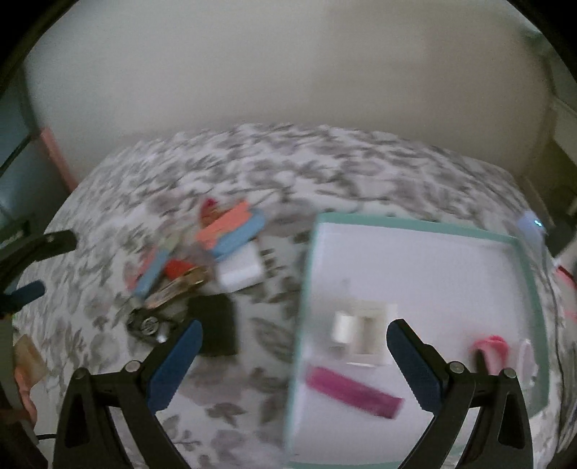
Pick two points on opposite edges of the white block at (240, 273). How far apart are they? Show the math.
Real size ≈ 3.5 cm
Edges: (232, 253), (246, 287)
Apparent size = √((246 − 232)² + (287 − 253)²) = 37 px
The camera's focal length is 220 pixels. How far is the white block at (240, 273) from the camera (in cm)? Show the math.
Depth = focal length × real size ÷ apparent size = 220 × 3.5 ÷ 37 = 20.8 cm
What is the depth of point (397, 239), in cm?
23.1
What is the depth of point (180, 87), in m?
0.42
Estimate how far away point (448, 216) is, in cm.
25.1
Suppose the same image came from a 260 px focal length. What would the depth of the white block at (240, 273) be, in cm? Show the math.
Depth = focal length × real size ÷ apparent size = 260 × 3.5 ÷ 37 = 24.6 cm
